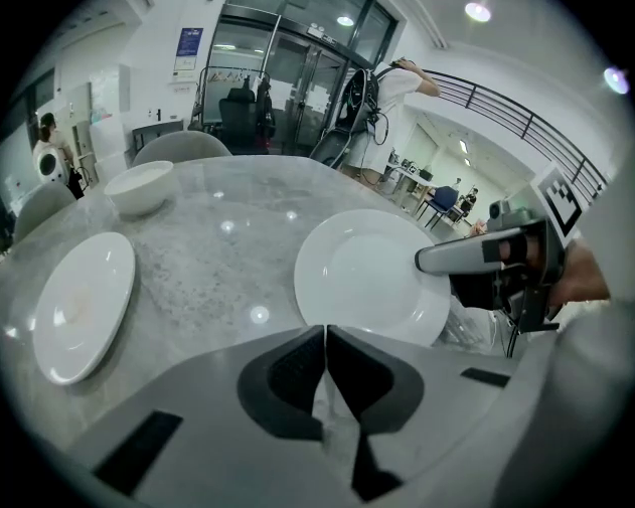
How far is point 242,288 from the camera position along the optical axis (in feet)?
0.402

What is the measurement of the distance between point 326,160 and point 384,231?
3.762ft

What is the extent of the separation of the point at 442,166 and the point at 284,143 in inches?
188.37

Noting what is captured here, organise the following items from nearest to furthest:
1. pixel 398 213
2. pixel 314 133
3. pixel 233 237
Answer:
pixel 233 237 < pixel 398 213 < pixel 314 133

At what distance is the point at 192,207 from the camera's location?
172 mm

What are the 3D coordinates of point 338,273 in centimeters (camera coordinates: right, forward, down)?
(2.1, 14.9, 1.9)

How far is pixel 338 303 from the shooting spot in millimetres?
139

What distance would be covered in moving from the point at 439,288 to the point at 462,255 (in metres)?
0.046

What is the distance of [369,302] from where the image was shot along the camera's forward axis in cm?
14.1

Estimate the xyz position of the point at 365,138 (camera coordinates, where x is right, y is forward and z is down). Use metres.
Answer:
(0.343, 0.912, -0.842)

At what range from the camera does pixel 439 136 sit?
3171 mm

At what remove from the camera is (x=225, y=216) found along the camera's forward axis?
0.579 ft

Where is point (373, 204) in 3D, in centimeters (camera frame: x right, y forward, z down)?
(13.0, 32.8, -11.4)

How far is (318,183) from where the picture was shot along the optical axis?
324mm

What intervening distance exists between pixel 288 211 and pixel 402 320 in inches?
7.84

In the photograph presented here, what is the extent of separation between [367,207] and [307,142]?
3.725m

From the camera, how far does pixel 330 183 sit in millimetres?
345

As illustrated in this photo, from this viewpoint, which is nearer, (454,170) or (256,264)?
(256,264)

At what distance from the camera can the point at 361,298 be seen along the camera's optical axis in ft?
0.467

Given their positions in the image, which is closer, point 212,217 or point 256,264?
point 256,264

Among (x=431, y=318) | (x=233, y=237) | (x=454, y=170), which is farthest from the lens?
(x=454, y=170)

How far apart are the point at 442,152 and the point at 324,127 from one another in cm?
385.0
